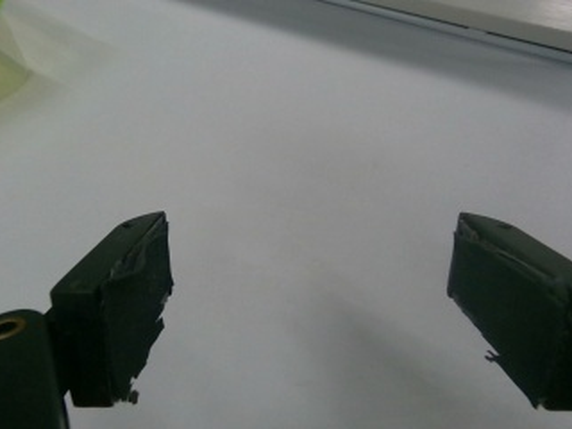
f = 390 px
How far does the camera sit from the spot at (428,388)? Around 0.126 m.
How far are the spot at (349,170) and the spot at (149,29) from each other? Around 0.182 m.
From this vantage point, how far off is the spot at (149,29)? Around 0.261 m.
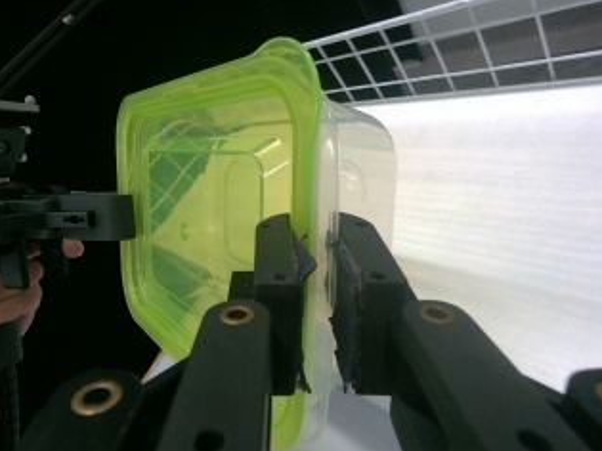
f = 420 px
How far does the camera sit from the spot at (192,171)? Around 0.190 m.
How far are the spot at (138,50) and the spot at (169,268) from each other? Around 1.142 m.
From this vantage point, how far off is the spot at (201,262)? Around 0.200 m.
